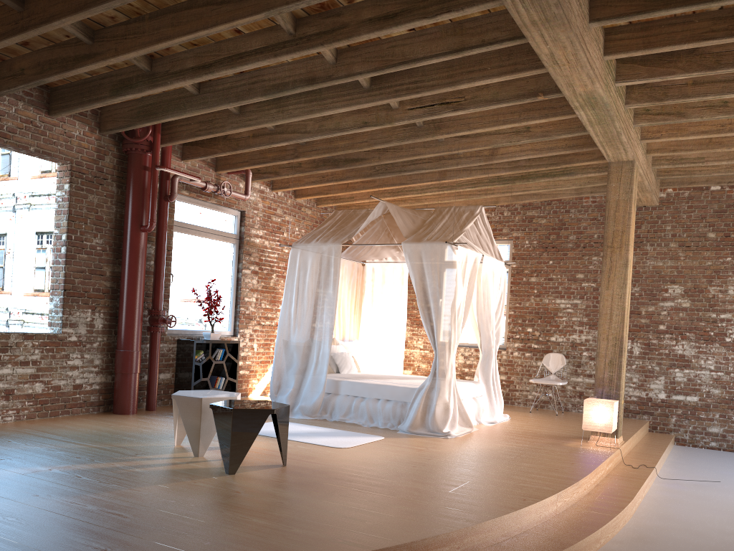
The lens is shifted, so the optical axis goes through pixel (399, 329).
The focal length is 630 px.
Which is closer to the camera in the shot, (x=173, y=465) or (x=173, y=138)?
(x=173, y=465)

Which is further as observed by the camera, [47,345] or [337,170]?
[337,170]

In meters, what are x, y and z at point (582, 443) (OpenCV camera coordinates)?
(2.01, 1.24, 6.89)

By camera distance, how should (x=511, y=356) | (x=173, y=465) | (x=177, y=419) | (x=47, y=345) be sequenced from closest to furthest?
(x=173, y=465)
(x=177, y=419)
(x=47, y=345)
(x=511, y=356)

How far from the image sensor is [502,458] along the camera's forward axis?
5.82 metres

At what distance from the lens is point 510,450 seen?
6.23 meters

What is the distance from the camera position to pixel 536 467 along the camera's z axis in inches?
217

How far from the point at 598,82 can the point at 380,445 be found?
370cm

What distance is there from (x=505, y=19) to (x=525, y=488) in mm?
3543

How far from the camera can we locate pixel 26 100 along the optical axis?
6211mm

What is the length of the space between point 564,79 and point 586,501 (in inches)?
131

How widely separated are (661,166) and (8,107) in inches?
291

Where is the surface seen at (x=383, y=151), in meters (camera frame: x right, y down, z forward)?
(-0.19, -2.25, 7.96)

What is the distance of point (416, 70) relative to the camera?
580 cm

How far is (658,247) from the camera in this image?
363 inches

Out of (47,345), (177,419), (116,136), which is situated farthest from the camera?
(116,136)

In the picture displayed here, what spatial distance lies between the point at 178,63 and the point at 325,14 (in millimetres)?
1555

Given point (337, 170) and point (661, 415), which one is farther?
point (661, 415)

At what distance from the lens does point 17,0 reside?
4.63m

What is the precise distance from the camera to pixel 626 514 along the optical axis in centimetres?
501

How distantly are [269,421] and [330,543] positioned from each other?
4036 millimetres

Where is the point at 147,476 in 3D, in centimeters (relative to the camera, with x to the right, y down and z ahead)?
(-178, 103, 448)

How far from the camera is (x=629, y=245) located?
22.7 ft
